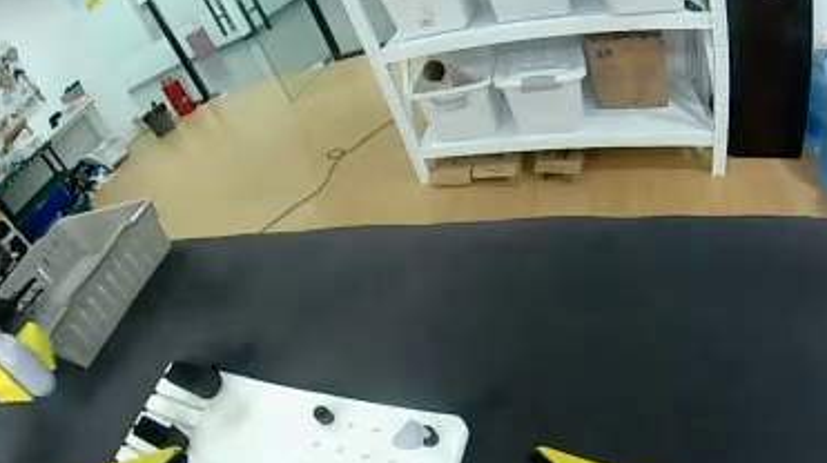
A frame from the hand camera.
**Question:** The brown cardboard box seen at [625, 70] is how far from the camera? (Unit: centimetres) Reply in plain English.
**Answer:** The distance between the lens and the brown cardboard box seen at [625, 70] is 131.0 cm.

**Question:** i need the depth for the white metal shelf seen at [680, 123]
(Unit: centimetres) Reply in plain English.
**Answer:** Looking through the camera, the white metal shelf seen at [680, 123] is about 129.0 cm away.

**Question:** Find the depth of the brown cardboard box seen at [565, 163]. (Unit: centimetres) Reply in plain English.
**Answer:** Seen from the camera, the brown cardboard box seen at [565, 163] lies at a depth of 153.6 cm.

